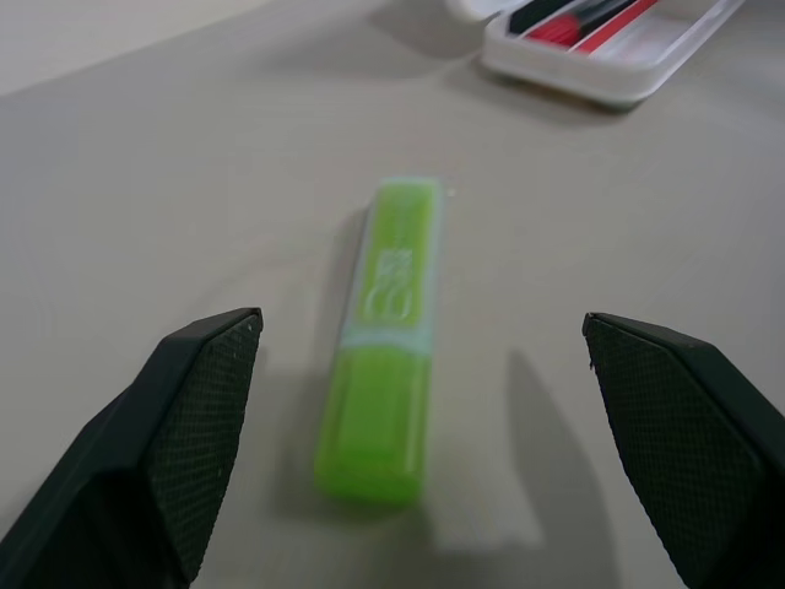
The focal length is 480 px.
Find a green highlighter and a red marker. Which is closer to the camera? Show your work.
Green highlighter: at (372, 444), depth ≈ 9.9 cm
Red marker: at (582, 21), depth ≈ 24.6 cm
Comparison: 9.9 < 24.6
Closer: green highlighter
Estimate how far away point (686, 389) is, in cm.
6.9
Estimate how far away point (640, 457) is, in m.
0.08
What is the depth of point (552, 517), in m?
0.10
